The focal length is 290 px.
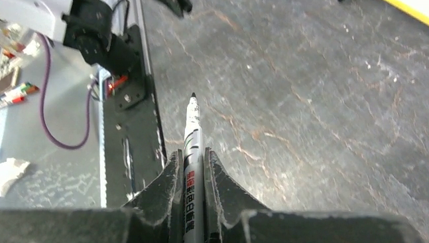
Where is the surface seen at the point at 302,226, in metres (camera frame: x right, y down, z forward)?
(0.010, 0.012, 0.034)

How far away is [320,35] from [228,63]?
132 millimetres

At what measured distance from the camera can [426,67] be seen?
309 mm

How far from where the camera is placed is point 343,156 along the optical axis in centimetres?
31.2

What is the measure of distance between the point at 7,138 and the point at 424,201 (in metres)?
0.813

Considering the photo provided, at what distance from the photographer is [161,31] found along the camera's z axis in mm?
549

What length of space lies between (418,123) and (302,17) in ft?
0.667

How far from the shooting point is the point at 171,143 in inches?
16.88

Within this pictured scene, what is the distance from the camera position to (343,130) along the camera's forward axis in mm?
323

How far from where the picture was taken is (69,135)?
1.825ft

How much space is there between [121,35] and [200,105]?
27.8 centimetres

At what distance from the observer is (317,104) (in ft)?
1.142

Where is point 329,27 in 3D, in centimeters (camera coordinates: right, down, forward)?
(15.0, -12.2, 38.2)

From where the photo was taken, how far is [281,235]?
0.033 metres

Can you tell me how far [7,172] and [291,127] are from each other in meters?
0.572

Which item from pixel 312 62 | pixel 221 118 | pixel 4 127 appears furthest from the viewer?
pixel 4 127

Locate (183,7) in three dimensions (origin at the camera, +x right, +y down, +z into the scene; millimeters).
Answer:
(-41, -151, 376)

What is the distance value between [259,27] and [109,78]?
1.017 ft

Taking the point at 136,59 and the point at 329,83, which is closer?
the point at 329,83

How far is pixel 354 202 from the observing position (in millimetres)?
290

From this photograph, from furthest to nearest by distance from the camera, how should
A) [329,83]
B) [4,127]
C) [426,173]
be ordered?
[4,127]
[329,83]
[426,173]

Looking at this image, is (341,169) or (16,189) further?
(16,189)

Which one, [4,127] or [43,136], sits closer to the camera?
[43,136]
